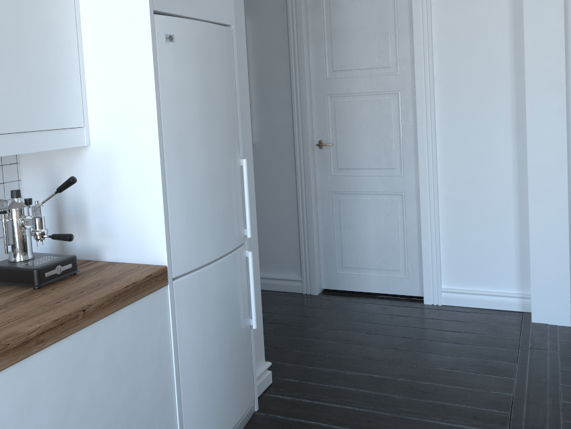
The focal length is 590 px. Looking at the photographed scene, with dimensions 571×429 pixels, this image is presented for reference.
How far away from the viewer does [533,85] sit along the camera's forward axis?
3.44 m

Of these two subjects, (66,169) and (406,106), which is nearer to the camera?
(66,169)

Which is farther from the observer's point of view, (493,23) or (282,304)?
(282,304)

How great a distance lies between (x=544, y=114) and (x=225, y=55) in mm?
2046

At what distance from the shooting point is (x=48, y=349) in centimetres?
175

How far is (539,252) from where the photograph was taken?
363cm

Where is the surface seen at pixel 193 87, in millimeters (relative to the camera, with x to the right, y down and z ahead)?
(-363, -500, 2293)

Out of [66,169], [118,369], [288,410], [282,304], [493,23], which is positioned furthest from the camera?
[282,304]

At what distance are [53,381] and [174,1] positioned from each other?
1.37m

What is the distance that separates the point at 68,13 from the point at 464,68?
2.58 meters

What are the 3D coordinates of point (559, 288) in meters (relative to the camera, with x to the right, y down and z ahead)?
(1.68, 0.45, 3.63)

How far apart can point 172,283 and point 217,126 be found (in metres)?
0.67

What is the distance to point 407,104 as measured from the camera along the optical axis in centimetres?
402

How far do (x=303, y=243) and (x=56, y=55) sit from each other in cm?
269

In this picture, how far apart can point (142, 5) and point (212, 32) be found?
40cm

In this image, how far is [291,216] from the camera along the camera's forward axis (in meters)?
4.51

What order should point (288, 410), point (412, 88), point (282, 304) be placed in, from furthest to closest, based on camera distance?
1. point (282, 304)
2. point (412, 88)
3. point (288, 410)

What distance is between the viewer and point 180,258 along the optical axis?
229cm

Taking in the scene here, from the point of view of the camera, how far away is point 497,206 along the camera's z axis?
3.87 meters

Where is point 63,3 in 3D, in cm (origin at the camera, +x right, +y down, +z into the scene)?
(-81, -77, 211)

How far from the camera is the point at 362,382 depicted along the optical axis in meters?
3.14

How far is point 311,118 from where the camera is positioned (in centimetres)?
431

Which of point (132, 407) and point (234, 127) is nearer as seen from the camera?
point (132, 407)
